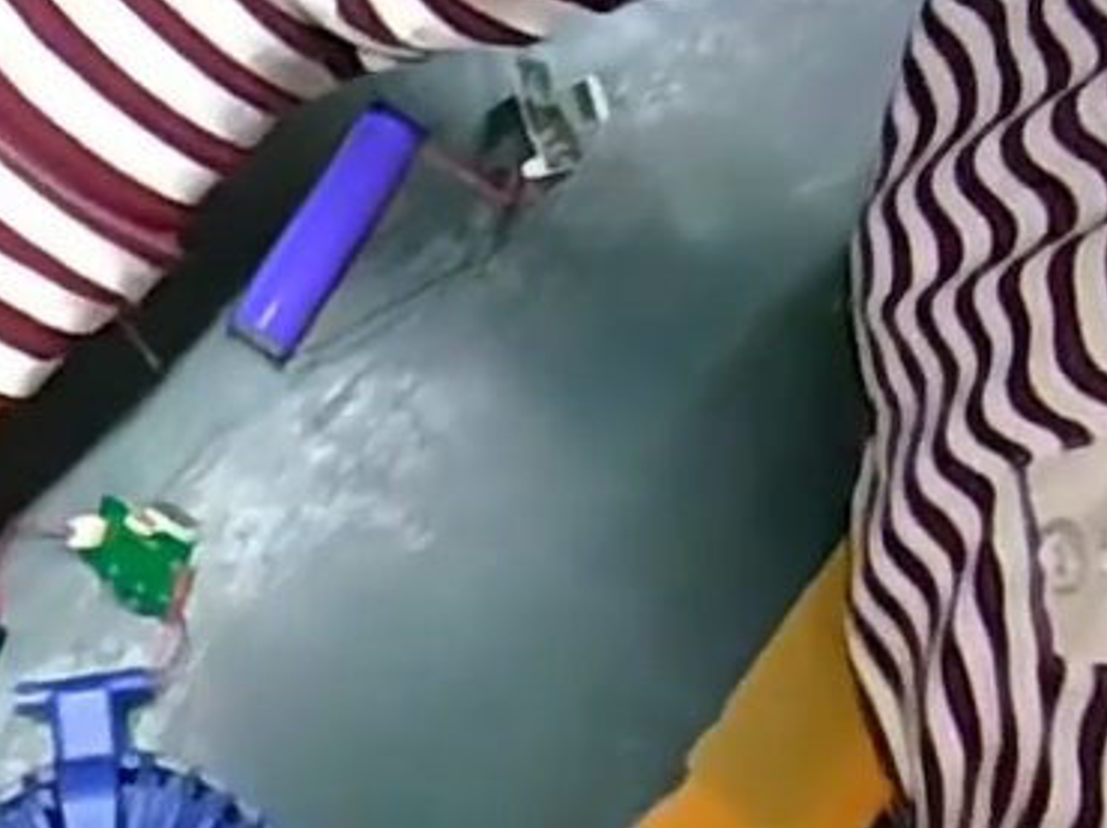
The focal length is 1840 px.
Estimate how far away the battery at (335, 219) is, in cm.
45.8
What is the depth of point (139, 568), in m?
0.42
